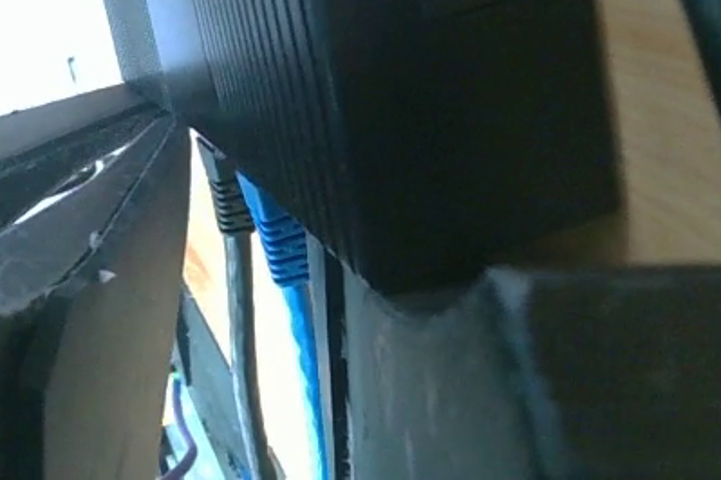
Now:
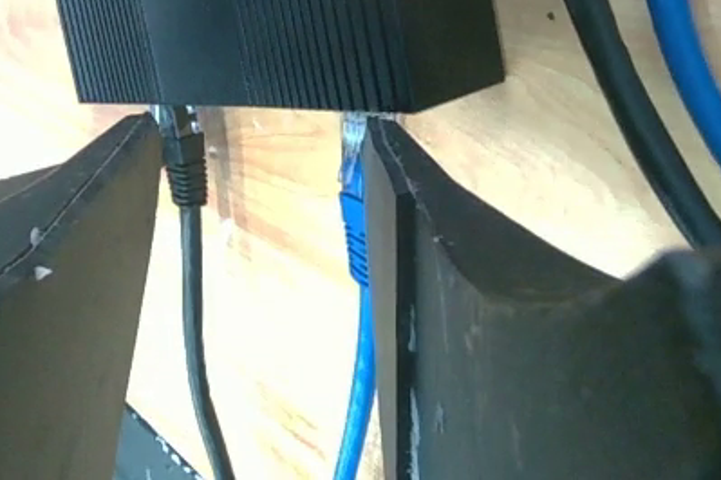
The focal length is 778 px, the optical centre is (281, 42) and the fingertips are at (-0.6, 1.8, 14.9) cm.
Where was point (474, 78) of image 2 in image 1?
[537, 211]
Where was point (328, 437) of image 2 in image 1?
out of view
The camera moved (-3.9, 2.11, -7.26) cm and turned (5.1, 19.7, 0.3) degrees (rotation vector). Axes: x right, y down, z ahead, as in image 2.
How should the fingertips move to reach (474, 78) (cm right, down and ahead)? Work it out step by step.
Same point in image 1: (537, 211)
Lens distortion: small
With the camera's turn undone = (537, 211) rotated by (-5.1, -19.7, -0.3) degrees = (264, 274)
Shift in x = 264 - 474 = -210 px
Pixels from centre = 264 - 281 = -17 px
Depth = (focal length * move right - pixels from centre * move ahead) / shift = (778 * (-3.9) - (-17) * (-7.26)) / (-210) = (-3034.2 - 123.42) / (-210) = -3157.62 / (-210) = 15.0 cm
Right of the camera = (x - centre x) * depth / focal length = (474 - 281) * 15.0 / 778 = 3.7 cm
Down from the camera = (y - centre y) * depth / focal length = (78 - 42) * 15.0 / 778 = 0.7 cm
From the fingertips = (right, down, depth) - fingertips = (3.7, 0.7, 15.0) - (-0.6, 1.8, 14.9) = (4.3, -1.1, 0.1) cm
Would the fingertips close on that exact spot? maybe
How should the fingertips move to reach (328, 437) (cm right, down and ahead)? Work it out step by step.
Same point in image 1: out of view, so can't triangulate
Estimated depth ≈ 22.9 cm
Right of the camera = (x - centre x) * depth / focal length = (328 - 281) * 22.9 / 778 = 1.4 cm
Down from the camera = (y - centre y) * depth / focal length = (437 - 42) * 22.9 / 778 = 11.6 cm
From the fingertips = (right, down, depth) - fingertips = (1.4, 11.6, 22.9) - (-0.6, 1.8, 14.9) = (2.0, 9.8, 8.0) cm
Would the fingertips close on that exact spot? no
